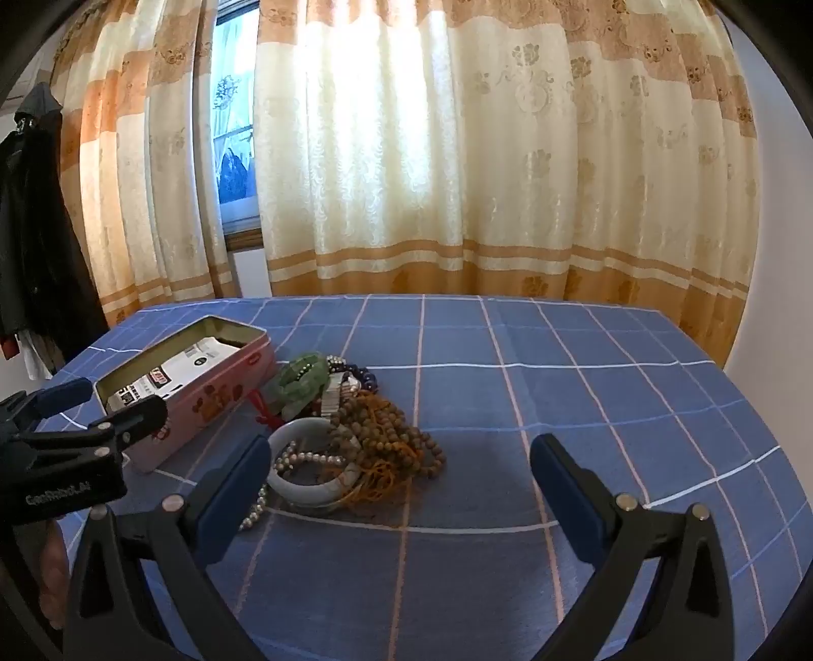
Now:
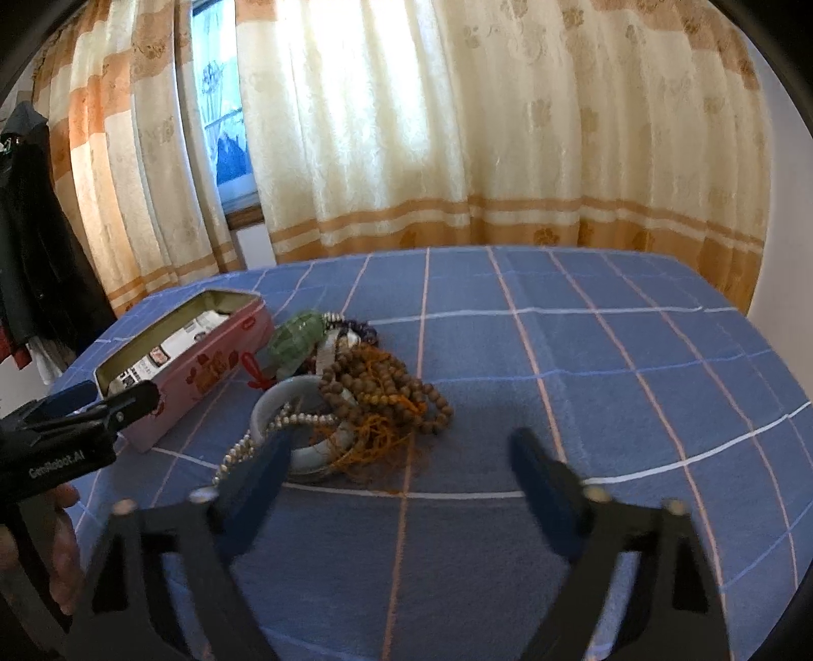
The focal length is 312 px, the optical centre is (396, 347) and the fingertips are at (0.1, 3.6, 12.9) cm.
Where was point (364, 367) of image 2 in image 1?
[367, 414]
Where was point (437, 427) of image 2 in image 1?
[432, 472]
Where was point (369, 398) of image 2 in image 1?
[375, 445]
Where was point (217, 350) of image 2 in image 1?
[223, 382]
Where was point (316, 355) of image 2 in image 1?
[321, 397]
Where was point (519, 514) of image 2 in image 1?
[500, 548]
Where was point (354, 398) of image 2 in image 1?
[359, 443]
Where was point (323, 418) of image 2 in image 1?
[331, 458]
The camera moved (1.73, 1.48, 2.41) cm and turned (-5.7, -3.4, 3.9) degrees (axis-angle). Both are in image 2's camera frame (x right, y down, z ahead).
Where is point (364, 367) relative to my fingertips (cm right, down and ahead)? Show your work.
Match in image 1: (367, 414)
Lens distortion: small
Corrected for the turn = (367, 414) rotated by (5.7, 3.4, -3.9) degrees = (389, 383)
Parallax in x = 389 - 364 = 25 px
Pixels from centre = 389 - 396 = -7 px
Depth = (focal length * move right - pixels from centre * move ahead) / parallax = (312 * 1.73 - (-7) * 2.41) / 25 = (539.76 - (-16.87)) / 25 = 556.63 / 25 = 22.3 cm
Right of the camera = (x - centre x) * depth / focal length = (364 - 396) * 22.3 / 312 = -2.3 cm
Down from the camera = (y - centre y) * depth / focal length = (367 - 347) * 22.3 / 312 = 1.4 cm
Offset = (right, down, depth) - fingertips = (-2.3, 1.4, 22.3) - (0.1, 3.6, 12.9) = (-2.4, -2.2, 9.4) cm
Would the fingertips close on that exact spot? no
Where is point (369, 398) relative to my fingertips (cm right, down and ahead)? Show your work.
Match in image 1: (375, 445)
Lens distortion: small
Corrected for the turn = (375, 445) rotated by (5.7, 3.4, -3.9) degrees = (399, 412)
Parallax in x = 399 - 369 = 30 px
Pixels from centre = 399 - 396 = 3 px
Depth = (focal length * move right - pixels from centre * move ahead) / parallax = (312 * 1.73 - 3 * 2.41) / 30 = (539.76 - 7.23) / 30 = 532.53 / 30 = 17.8 cm
Right of the camera = (x - centre x) * depth / focal length = (369 - 396) * 17.8 / 312 = -1.5 cm
Down from the camera = (y - centre y) * depth / focal length = (398 - 347) * 17.8 / 312 = 2.9 cm
Offset = (right, down, depth) - fingertips = (-1.5, 2.9, 17.8) - (0.1, 3.6, 12.9) = (-1.6, -0.7, 4.9) cm
Would the fingertips close on that exact spot? no
